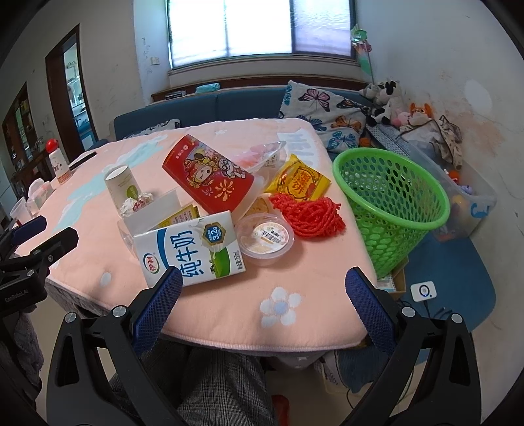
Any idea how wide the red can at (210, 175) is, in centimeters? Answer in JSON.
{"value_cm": 6}
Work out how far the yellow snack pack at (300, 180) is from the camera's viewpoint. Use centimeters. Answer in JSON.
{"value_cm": 31}
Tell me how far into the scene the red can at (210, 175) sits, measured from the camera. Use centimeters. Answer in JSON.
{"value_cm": 22}
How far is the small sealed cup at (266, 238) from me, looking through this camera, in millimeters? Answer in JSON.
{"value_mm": 228}
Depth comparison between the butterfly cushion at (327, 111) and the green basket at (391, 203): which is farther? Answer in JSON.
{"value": "butterfly cushion"}
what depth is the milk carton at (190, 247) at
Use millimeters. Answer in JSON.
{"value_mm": 186}
